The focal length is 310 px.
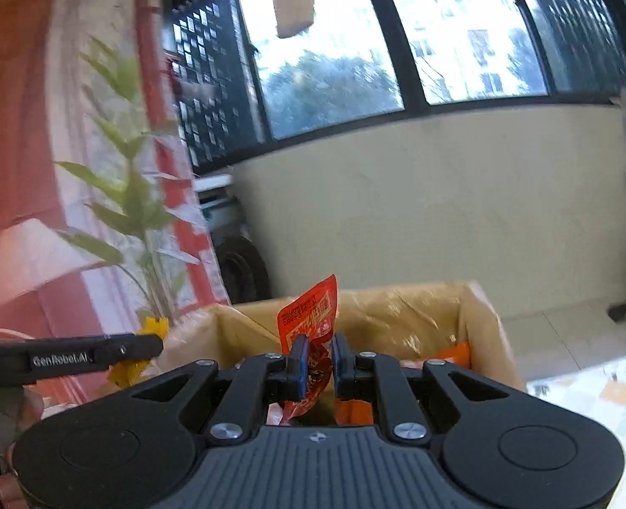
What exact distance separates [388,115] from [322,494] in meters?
1.473

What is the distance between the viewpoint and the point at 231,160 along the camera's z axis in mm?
1555

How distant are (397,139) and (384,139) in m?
0.054

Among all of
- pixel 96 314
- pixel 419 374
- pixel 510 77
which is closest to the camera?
pixel 419 374

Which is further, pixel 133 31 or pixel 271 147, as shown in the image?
pixel 271 147

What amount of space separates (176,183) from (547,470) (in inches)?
32.89

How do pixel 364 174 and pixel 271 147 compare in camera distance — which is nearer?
pixel 364 174

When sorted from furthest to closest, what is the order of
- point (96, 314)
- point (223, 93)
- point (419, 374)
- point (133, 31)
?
1. point (223, 93)
2. point (133, 31)
3. point (96, 314)
4. point (419, 374)

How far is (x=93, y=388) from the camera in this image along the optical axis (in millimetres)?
462

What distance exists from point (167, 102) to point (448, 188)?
1096 millimetres

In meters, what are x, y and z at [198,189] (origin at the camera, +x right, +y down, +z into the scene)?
(-0.467, -0.268, 1.195)

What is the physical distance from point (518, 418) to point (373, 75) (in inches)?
60.85

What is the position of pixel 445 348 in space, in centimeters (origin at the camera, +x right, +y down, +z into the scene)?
(11.9, 8.4, 25.5)

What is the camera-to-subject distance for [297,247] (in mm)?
1478

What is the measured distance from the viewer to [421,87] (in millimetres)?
1245

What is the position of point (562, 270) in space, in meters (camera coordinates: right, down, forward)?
(1.183, 0.064, 1.134)

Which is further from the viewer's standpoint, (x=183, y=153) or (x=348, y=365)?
(x=183, y=153)

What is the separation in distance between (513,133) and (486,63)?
0.392 meters

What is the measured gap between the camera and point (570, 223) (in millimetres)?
1066

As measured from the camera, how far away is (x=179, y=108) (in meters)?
1.567

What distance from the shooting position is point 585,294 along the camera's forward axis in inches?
43.79

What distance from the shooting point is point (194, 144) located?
1.684 m

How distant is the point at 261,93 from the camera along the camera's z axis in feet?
4.789
